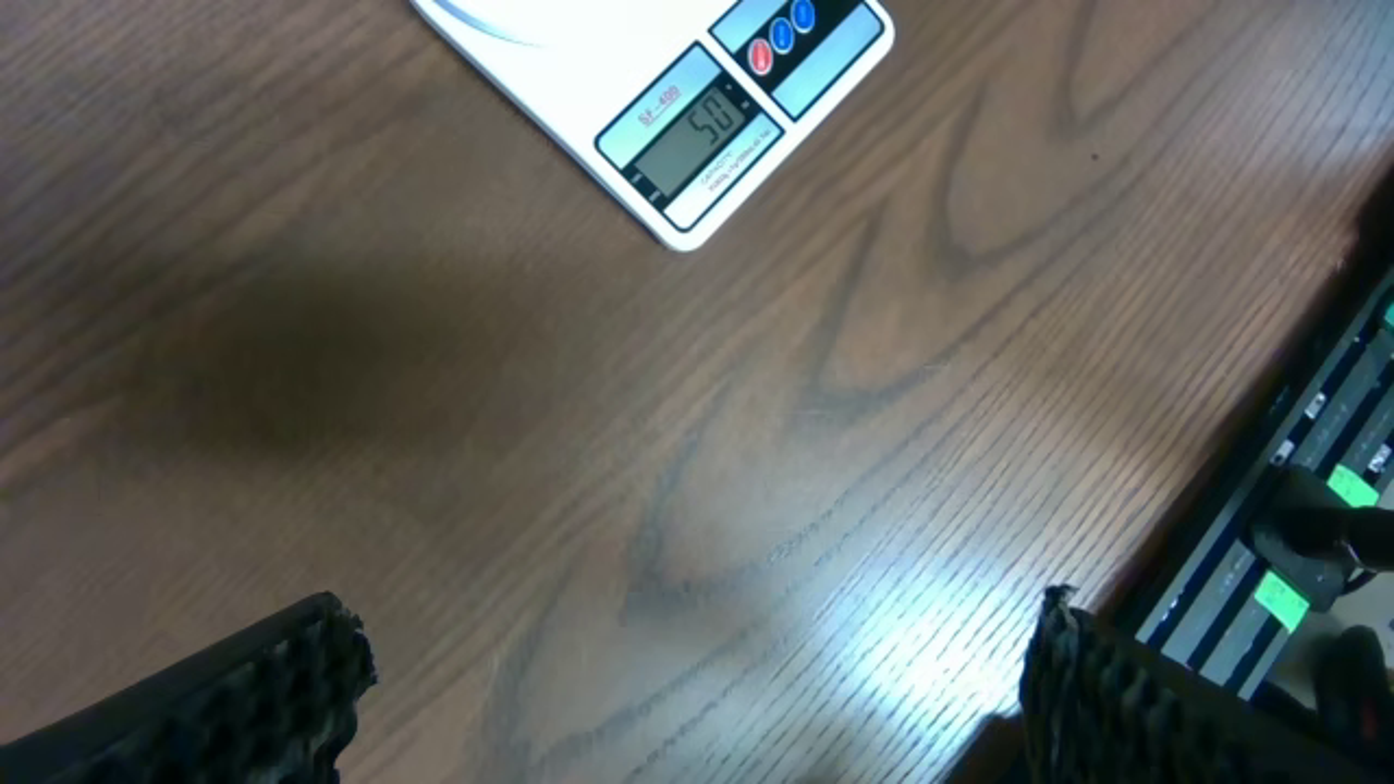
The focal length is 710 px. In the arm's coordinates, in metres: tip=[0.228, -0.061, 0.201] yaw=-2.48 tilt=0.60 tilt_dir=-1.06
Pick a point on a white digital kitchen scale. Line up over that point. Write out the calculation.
White digital kitchen scale: at (680, 88)
Where the gripper would land: (649, 538)
Gap right in the picture ≈ 0.010 m
Gap up in the picture ≈ 0.192 m
Picture right, in the arm's axes = (cos(yaw), sin(yaw)) = (cos(-2.48), sin(-2.48)) = (-0.789, -0.614)
Picture up, in the arm's axes = (-sin(yaw), cos(yaw)) = (0.614, -0.789)
Move = gap right × picture right + gap up × picture up = 0.010 × (-0.789, -0.614) + 0.192 × (0.614, -0.789) = (0.110, -0.158) m
Goal = tip + move = (0.228, -0.061) + (0.110, -0.158) = (0.338, -0.219) m
Distance to move = √(0.110² + (-0.158)²) = 0.193 m
Lined up to begin with (within 0.02 m)? 0.193 ≥ 0.02, so no
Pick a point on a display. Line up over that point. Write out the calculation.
Display: at (708, 123)
Where the gripper would land: (649, 538)
Gap right in the picture ≈ 0.023 m
Gap up in the picture ≈ 0.179 m
Picture right, in the arm's axes = (cos(yaw), sin(yaw)) = (cos(-2.48), sin(-2.48)) = (-0.789, -0.614)
Picture up, in the arm's axes = (-sin(yaw), cos(yaw)) = (0.614, -0.789)
Move = gap right × picture right + gap up × picture up = 0.023 × (-0.789, -0.614) + 0.179 × (0.614, -0.789) = (0.092, -0.155) m
Goal = tip + move = (0.228, -0.061) + (0.092, -0.155) = (0.320, -0.216) m
Distance to move = √(0.092² + (-0.155)²) = 0.180 m
Lined up to begin with (within 0.02 m)? 0.180 ≥ 0.02, so no
